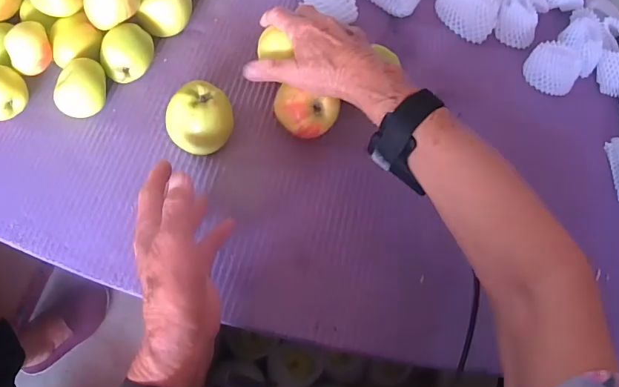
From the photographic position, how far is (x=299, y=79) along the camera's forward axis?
0.389 m

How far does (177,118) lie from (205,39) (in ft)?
0.471

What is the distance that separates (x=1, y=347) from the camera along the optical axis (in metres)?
0.473

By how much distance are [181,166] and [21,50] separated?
0.210 m

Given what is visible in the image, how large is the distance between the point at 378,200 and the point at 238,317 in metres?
0.174

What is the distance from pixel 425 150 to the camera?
32.9 centimetres

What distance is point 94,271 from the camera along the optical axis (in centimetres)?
36.8

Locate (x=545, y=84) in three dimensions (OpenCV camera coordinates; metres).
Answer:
(0.311, -0.128, 0.522)

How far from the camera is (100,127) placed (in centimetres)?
42.2

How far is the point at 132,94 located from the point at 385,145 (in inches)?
10.58

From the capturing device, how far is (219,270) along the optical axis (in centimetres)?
38.8

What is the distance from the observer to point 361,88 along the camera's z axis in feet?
1.163

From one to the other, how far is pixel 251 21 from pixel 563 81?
1.346 ft

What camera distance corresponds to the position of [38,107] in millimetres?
412

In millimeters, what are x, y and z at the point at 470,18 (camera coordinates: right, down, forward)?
(215, -215, 531)

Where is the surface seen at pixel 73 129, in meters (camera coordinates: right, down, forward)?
(-0.238, -0.062, 0.415)

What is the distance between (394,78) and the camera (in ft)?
1.156
